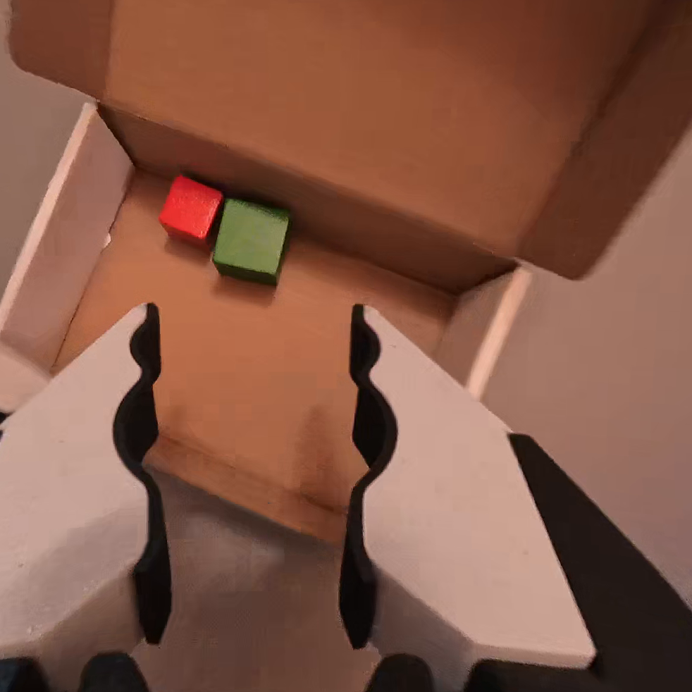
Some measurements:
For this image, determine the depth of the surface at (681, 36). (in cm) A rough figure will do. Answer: The estimated depth of the surface at (681, 36) from the camera is 14 cm.
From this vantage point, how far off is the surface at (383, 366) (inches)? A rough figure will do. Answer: The surface at (383, 366) sits 4 in from the camera.
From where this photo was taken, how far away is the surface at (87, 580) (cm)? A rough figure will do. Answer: From where the picture was taken, the surface at (87, 580) is about 6 cm away.
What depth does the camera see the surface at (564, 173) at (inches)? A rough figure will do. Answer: The distance from the camera to the surface at (564, 173) is 7 in.
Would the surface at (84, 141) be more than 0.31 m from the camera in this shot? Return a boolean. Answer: false
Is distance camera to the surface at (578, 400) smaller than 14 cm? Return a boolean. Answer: false
